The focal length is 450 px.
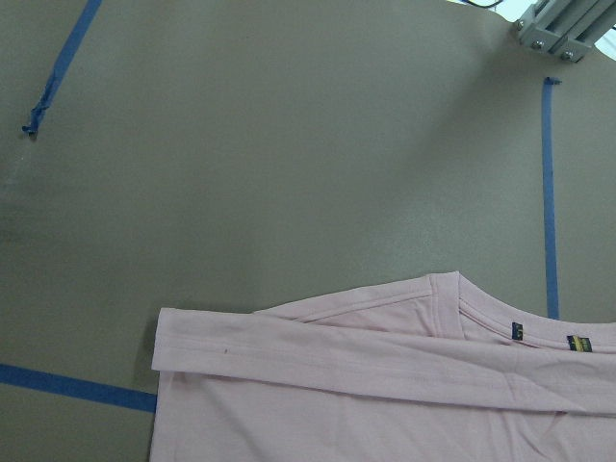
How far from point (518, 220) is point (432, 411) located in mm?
170

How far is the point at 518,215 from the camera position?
36.5cm

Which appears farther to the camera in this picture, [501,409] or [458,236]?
[458,236]

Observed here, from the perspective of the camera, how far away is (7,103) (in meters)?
0.307

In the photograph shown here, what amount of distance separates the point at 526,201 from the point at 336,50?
0.205 meters

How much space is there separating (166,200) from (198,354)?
0.106 m

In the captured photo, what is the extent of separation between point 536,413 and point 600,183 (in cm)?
21.6

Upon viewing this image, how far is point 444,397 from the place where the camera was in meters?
0.298

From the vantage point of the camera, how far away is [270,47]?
0.372m

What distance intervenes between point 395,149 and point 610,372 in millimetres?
234

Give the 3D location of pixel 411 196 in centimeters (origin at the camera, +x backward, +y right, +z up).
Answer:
(-35.0, 8.1, 2.9)

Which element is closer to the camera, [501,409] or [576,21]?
[501,409]

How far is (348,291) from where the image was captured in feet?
1.020

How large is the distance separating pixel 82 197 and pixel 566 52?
17.47 inches

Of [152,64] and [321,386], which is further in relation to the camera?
[152,64]

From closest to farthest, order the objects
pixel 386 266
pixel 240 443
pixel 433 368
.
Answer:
pixel 240 443 → pixel 433 368 → pixel 386 266

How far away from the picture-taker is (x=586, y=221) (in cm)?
37.8

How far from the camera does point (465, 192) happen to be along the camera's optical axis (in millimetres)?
362

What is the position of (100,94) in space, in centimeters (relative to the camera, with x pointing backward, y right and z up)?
(-32.4, -15.1, 10.1)

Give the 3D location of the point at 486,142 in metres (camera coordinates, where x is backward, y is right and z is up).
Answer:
(-0.385, 0.153, 0.078)

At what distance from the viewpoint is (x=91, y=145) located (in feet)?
1.014

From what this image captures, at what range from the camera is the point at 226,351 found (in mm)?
279

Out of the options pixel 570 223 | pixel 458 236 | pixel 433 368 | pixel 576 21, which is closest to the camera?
pixel 433 368
